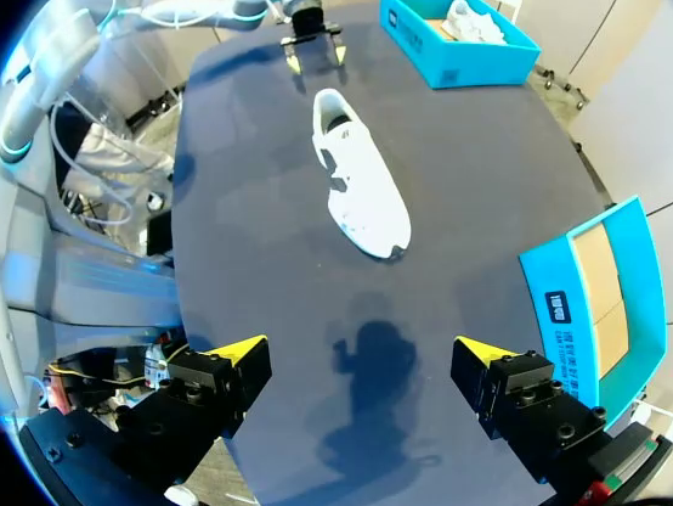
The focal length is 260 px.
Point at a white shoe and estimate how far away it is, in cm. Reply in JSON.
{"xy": [367, 209], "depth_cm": 36.1}
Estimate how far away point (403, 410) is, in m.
0.357
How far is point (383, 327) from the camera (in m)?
0.390
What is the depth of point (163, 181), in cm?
136.3
